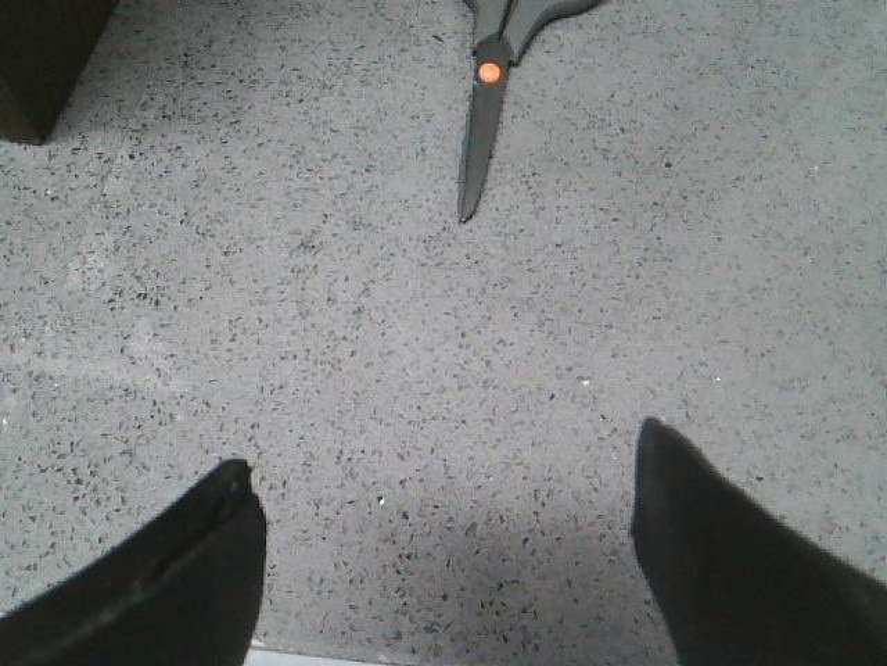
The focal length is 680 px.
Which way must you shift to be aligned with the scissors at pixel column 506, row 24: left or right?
right
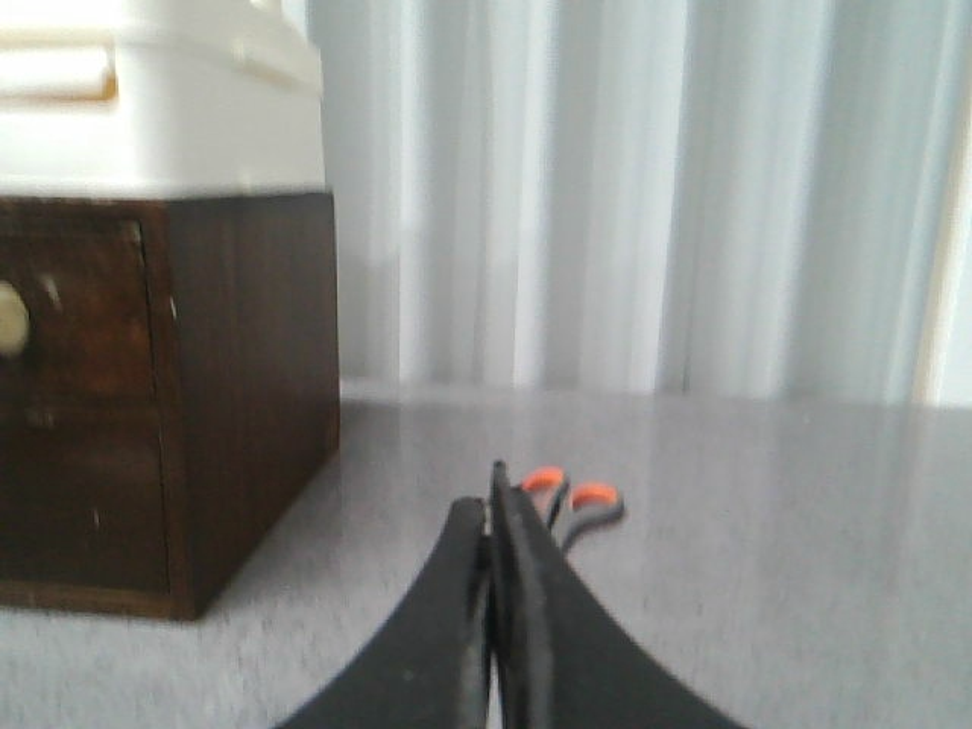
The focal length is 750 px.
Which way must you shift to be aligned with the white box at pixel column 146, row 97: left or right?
left
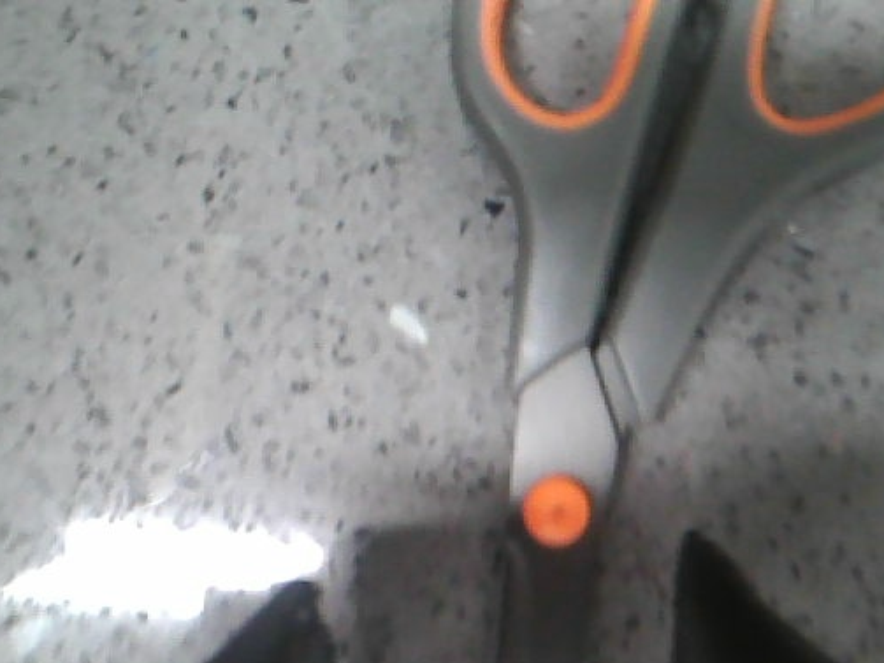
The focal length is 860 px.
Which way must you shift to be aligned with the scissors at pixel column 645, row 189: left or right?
right
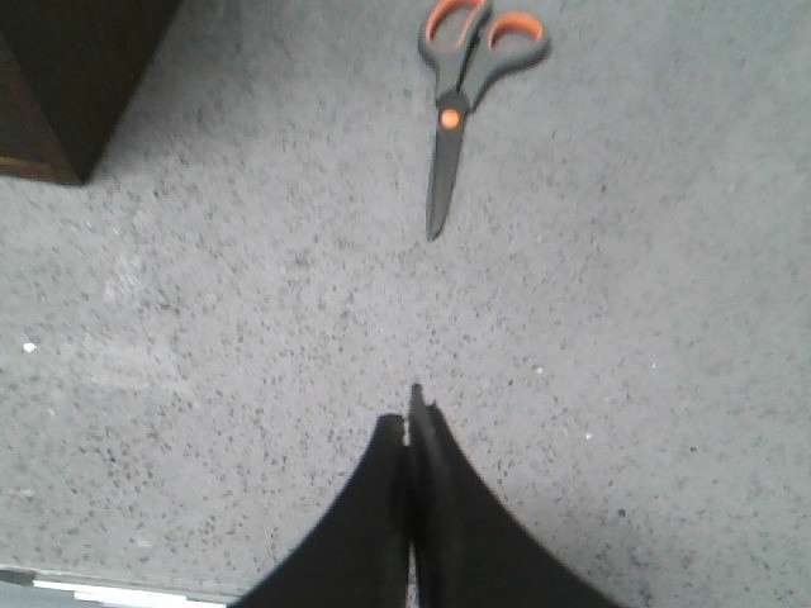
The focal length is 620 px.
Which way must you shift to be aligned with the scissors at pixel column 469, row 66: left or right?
right
